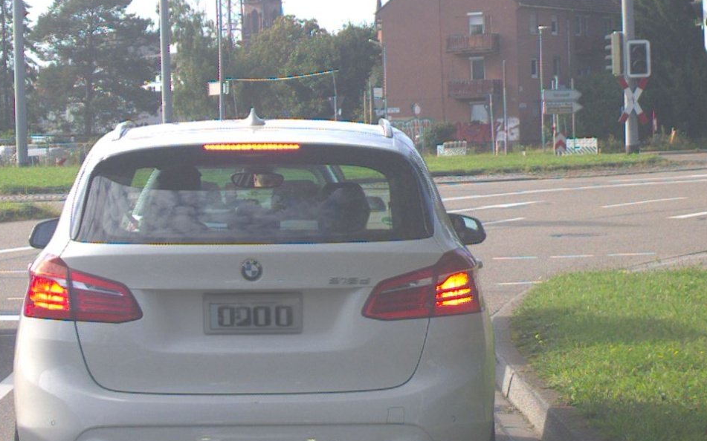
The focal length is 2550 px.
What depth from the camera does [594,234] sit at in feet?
112

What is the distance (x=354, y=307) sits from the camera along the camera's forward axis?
29.2ft

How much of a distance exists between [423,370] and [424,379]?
0.10 ft

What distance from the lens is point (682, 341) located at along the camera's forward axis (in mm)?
15647

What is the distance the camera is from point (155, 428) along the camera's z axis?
28.9ft

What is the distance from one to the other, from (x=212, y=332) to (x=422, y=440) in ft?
2.71

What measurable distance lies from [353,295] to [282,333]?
0.96ft

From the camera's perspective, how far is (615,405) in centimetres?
1260

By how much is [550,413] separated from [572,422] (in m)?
0.82

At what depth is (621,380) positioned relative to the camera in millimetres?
13404

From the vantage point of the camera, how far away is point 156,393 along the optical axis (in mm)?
8869

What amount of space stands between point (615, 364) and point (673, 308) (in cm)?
386

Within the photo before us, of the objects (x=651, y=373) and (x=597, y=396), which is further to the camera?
(x=651, y=373)

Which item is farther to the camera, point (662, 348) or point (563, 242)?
point (563, 242)

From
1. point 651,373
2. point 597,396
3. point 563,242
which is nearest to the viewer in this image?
point 597,396

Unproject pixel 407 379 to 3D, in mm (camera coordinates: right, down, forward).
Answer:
(187, 548, 8874)

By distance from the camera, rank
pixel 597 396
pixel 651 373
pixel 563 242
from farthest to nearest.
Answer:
pixel 563 242 > pixel 651 373 > pixel 597 396

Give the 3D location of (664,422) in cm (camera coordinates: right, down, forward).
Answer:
(140, 90, 1148)

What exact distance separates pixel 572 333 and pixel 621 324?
390 mm

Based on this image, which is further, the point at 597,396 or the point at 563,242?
the point at 563,242

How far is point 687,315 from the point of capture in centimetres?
1725

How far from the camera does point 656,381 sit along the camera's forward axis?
44.3ft

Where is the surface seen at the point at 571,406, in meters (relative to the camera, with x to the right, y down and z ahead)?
(1.10, 0.93, 12.94)
